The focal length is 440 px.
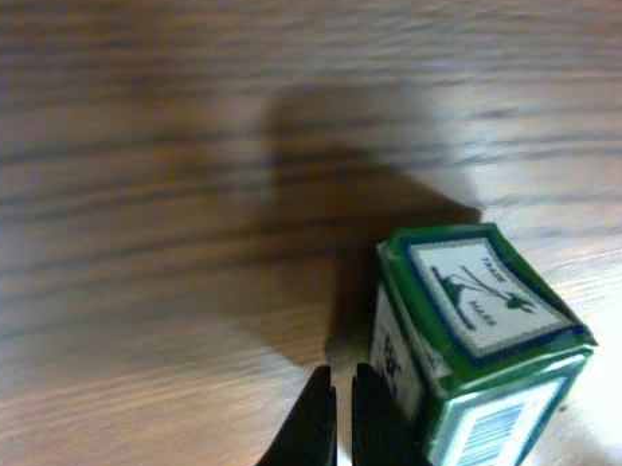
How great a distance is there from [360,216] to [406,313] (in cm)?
1.8

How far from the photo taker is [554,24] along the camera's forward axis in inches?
2.53

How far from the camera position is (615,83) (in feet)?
0.25

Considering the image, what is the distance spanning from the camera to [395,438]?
6.2 cm

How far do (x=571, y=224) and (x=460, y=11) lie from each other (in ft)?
0.20

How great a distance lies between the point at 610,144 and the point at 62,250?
3.96 inches

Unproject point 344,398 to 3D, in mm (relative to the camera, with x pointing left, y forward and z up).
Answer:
(-9, 110, -42)

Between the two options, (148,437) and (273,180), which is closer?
(273,180)

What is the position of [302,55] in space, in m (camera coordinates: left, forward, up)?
(0.001, 0.057, 0.023)

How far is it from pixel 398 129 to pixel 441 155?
1.1 centimetres

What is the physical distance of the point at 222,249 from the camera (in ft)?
0.23

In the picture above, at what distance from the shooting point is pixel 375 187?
73 millimetres

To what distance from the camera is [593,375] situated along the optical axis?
158mm

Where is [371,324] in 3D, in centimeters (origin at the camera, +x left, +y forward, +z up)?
(-1.3, 9.0, -1.9)

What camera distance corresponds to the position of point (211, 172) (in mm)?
63

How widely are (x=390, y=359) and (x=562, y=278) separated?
0.06 metres

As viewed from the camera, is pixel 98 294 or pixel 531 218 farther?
pixel 531 218

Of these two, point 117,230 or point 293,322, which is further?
point 293,322

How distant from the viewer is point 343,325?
0.305ft

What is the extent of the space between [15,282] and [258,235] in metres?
0.04

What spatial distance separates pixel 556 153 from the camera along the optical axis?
0.08 metres
